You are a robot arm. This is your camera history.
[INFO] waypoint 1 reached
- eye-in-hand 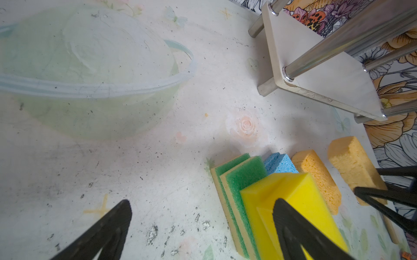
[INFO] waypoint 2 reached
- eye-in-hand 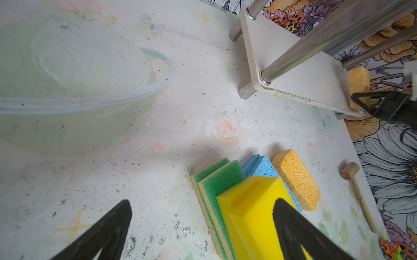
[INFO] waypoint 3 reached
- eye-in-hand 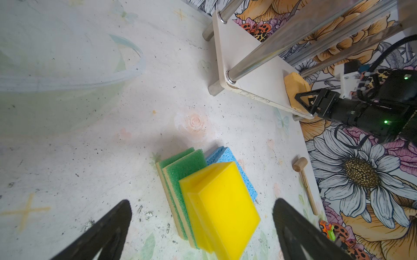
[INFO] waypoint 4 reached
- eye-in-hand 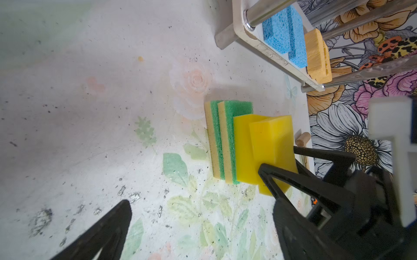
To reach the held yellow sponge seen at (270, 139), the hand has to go right.
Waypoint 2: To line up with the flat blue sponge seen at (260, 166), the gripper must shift right.
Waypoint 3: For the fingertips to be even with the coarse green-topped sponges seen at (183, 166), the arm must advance 108 mm.
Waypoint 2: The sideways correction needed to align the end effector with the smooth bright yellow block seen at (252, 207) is 50 mm to the right.
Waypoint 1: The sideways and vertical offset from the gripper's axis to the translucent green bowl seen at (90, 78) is 142 mm to the left and 53 mm up.
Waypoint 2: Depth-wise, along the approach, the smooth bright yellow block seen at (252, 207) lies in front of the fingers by 34 mm.
